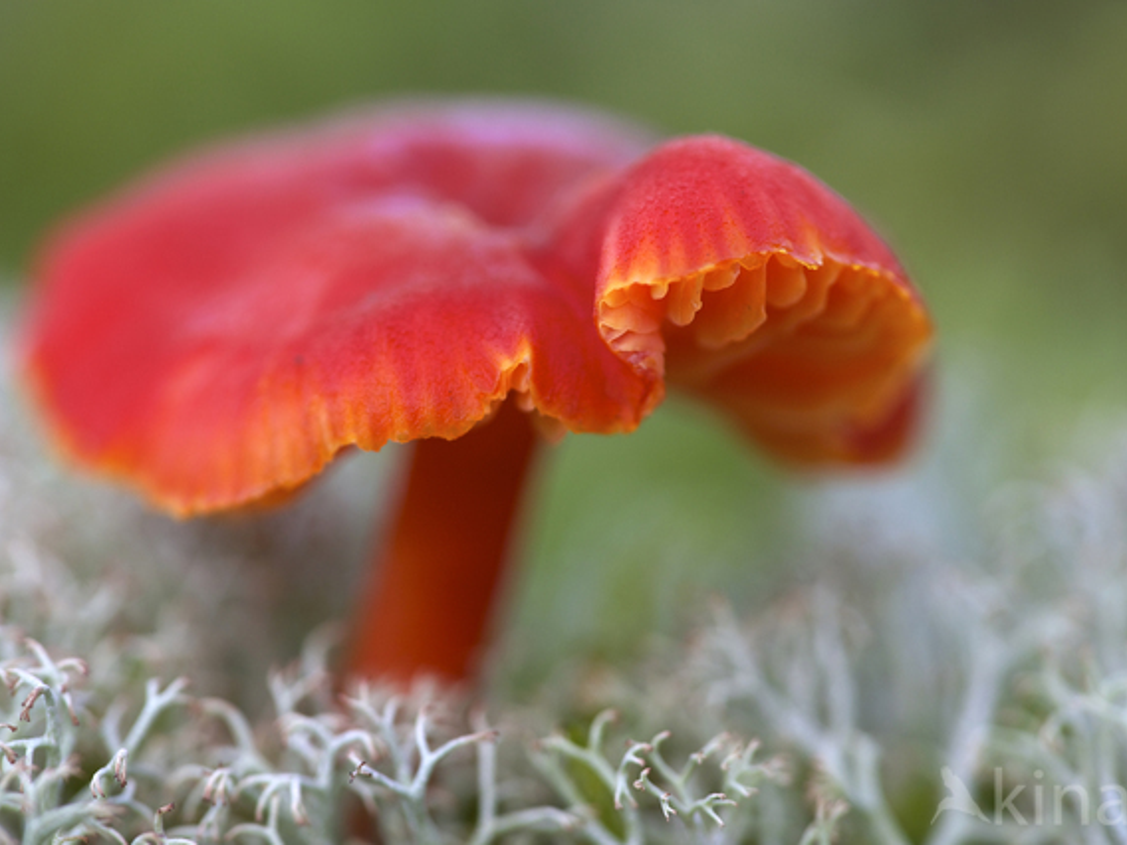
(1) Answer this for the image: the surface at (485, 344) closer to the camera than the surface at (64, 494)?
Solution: Yes.
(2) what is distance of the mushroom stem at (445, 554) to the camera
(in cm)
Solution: Around 6.4 cm.
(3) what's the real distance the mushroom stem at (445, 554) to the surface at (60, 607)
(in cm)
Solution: Around 1.6 cm.
